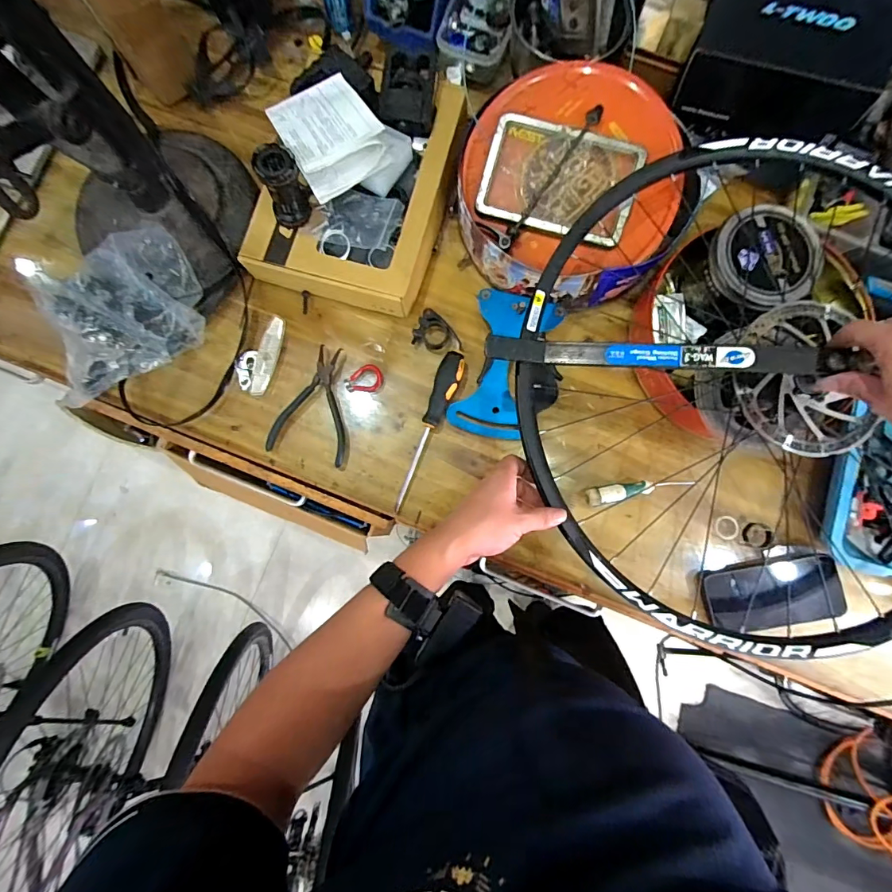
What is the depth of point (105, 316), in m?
0.554
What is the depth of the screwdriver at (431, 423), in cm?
58.8
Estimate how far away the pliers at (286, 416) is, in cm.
60.1
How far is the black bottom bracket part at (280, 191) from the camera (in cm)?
54.3
